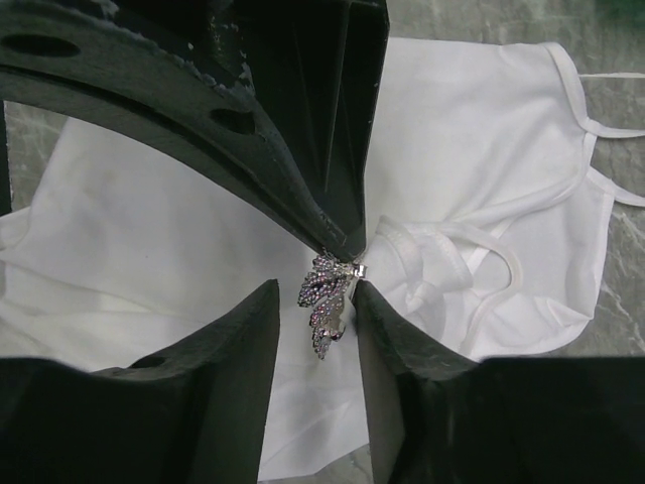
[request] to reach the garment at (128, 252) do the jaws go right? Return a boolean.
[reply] False
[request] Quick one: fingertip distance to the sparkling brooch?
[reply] Roughly 0.017 m
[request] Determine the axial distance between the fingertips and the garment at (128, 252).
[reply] Roughly 0.048 m
